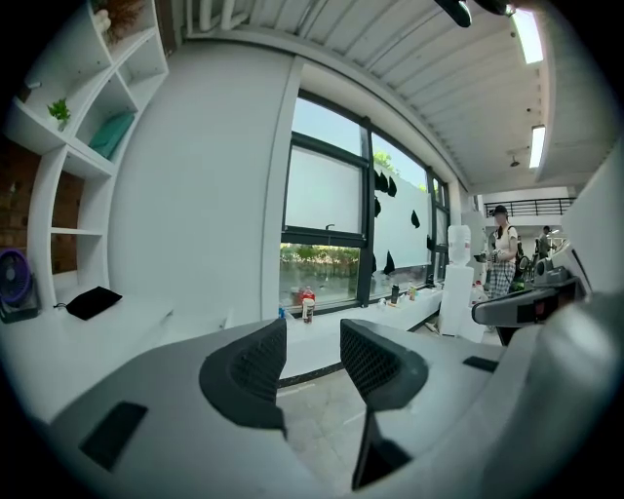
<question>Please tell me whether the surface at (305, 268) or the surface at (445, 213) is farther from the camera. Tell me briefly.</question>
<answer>My answer is the surface at (445, 213).</answer>
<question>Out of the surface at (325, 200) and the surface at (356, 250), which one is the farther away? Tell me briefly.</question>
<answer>The surface at (356, 250) is the more distant one.</answer>
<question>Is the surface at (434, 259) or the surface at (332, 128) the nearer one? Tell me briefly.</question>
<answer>The surface at (332, 128).</answer>
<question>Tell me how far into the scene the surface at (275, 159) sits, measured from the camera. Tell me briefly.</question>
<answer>0.75 meters or so.</answer>
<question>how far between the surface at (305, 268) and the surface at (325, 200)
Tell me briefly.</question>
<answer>That's roughly 0.62 meters.</answer>
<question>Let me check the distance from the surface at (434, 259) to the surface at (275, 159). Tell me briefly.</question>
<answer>2.86 meters</answer>
